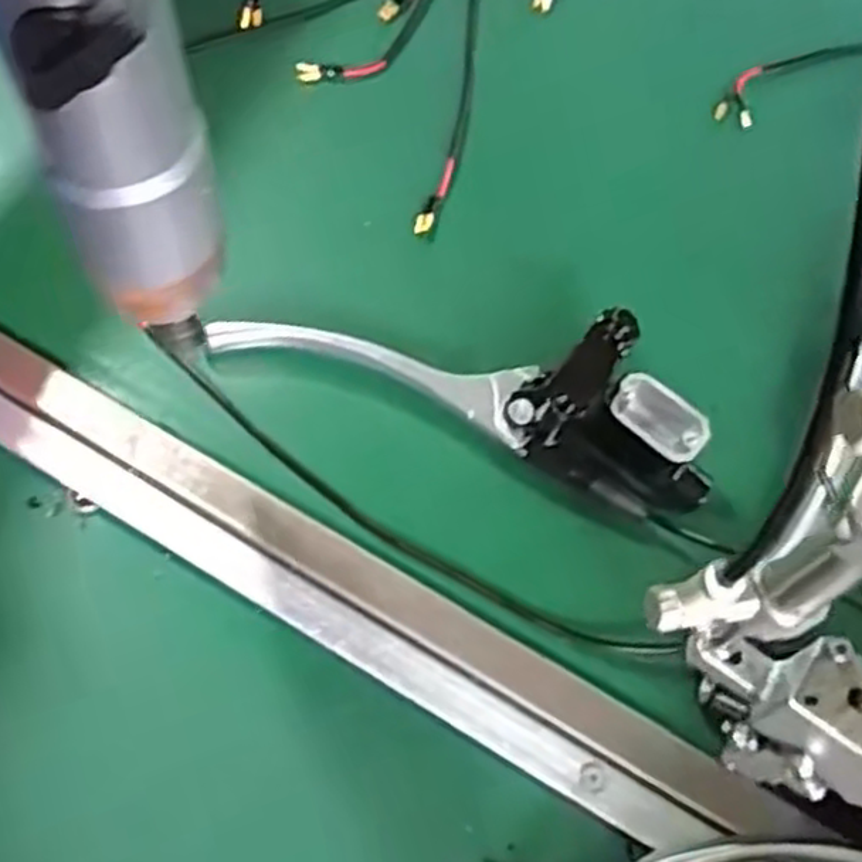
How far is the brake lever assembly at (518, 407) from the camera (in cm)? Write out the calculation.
Edges: (207, 323), (694, 510)
True span ~ 21.7 cm
Apparent span = sqrt((694 - 207)**2 + (510 - 323)**2) = 522 px
Focal length ~ 940 px
Depth = focal length * true span / apparent span = 940 * 21.7 / 522 = 39.1 cm
